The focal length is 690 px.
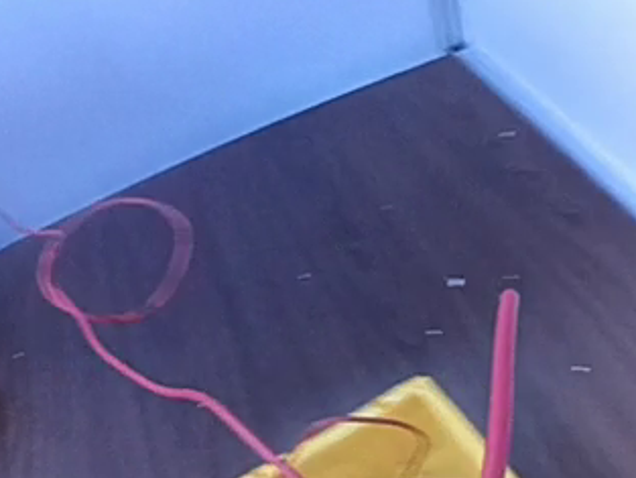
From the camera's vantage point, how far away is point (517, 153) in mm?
680

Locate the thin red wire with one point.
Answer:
(494, 403)

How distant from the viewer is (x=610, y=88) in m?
0.60

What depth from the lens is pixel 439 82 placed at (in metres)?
0.81

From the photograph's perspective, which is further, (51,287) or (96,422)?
(51,287)

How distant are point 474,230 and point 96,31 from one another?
491 mm

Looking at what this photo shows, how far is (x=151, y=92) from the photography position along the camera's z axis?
0.83 metres

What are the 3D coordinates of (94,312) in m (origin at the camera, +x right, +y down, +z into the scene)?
(-0.231, 0.073, 0.685)

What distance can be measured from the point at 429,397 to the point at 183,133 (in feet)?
1.88

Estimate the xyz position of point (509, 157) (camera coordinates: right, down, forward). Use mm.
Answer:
(193, -84, 680)

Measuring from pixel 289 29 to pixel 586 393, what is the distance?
573 millimetres

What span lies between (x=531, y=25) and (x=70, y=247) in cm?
57.9

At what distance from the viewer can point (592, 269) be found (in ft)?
1.79

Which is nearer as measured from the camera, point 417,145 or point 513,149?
point 513,149

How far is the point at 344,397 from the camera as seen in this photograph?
1.731ft

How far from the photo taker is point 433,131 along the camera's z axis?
74.5 cm

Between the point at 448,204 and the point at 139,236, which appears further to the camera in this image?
the point at 139,236

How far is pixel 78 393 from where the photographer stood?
0.61 meters
